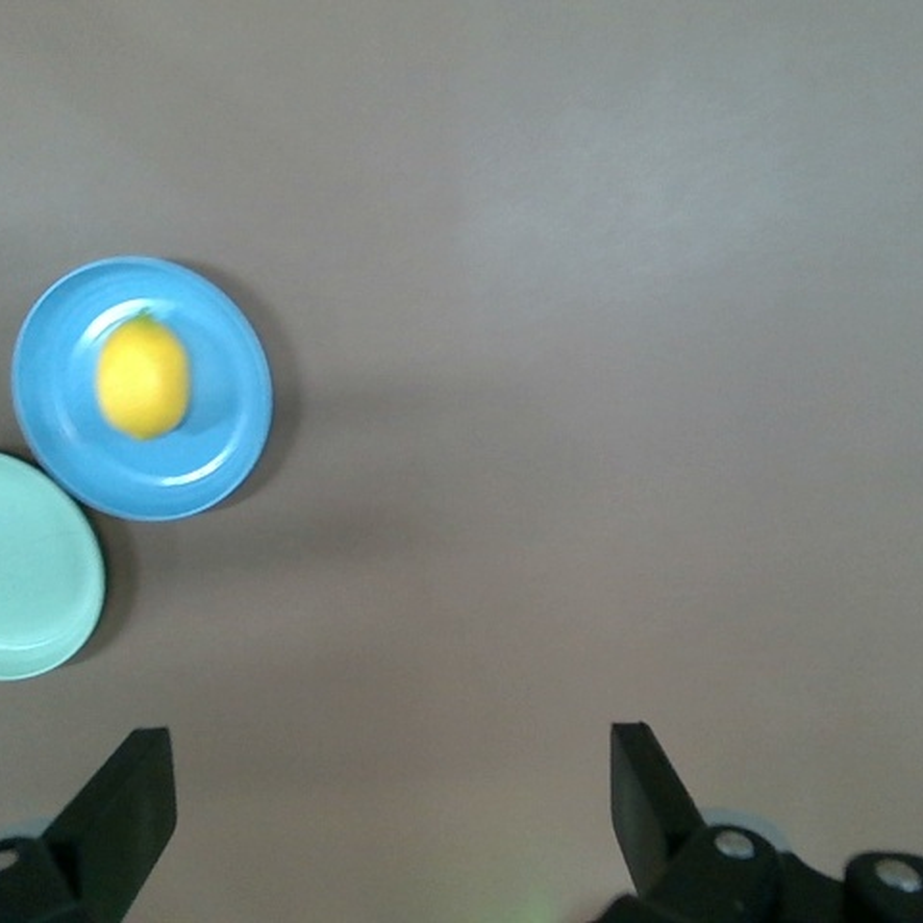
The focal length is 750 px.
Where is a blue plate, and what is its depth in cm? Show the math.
Location: (172, 475)
Opposite edges: (142, 258), (142, 518)
Apparent size = 518 − 258 = 260 px
Real size ≈ 19.8 cm
Distance from the camera = focal length × real size / apparent size = 750 × 19.8 / 260 = 57.1 cm
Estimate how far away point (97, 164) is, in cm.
54.1
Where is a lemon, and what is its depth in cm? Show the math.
Location: (141, 364)
Opposite edges: (143, 314), (143, 439)
Apparent size = 439 − 314 = 125 px
Real size ≈ 8.9 cm
Distance from the camera = focal length × real size / apparent size = 750 × 8.9 / 125 = 53.4 cm
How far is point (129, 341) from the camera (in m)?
0.510
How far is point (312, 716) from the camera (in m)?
0.636
